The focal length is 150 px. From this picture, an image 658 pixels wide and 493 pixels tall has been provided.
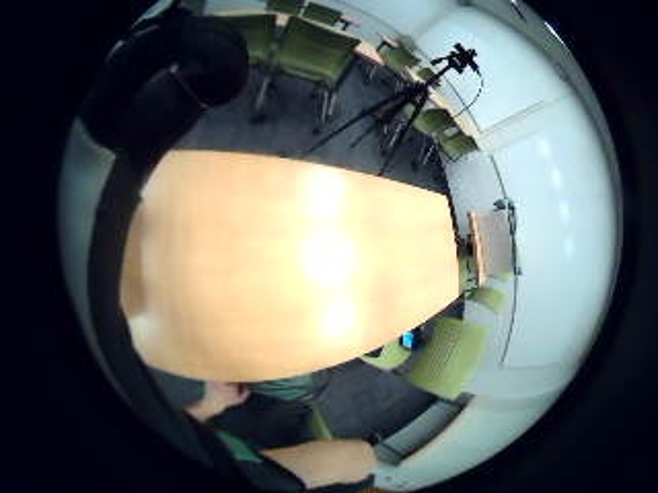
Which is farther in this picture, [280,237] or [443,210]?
[443,210]

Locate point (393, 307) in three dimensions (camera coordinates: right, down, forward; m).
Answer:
(0.159, 0.186, 0.376)

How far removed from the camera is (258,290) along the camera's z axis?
24.7 cm

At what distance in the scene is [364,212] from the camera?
372 millimetres

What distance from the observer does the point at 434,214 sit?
520 mm

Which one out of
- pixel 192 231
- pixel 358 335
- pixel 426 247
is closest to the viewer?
pixel 192 231

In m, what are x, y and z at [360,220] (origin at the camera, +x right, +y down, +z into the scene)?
(0.063, -0.039, 0.363)

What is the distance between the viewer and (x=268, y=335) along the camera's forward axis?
239 mm

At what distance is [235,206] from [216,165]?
0.317 feet

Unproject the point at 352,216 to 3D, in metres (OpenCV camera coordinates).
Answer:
(0.043, -0.048, 0.354)

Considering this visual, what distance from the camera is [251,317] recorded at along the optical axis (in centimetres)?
23.1

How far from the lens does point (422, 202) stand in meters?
0.491

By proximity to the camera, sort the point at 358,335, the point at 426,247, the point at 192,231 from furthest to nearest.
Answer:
the point at 426,247
the point at 358,335
the point at 192,231

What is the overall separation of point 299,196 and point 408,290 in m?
0.384

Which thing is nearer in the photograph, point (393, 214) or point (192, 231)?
point (192, 231)

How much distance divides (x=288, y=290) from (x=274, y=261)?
0.059 m

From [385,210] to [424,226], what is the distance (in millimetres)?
187

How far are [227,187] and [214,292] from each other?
0.609 ft

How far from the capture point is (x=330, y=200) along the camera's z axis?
33.4 centimetres

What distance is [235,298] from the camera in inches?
8.84

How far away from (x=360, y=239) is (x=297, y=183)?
0.186 metres

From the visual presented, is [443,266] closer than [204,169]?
No

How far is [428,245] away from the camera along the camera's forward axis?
18.74 inches
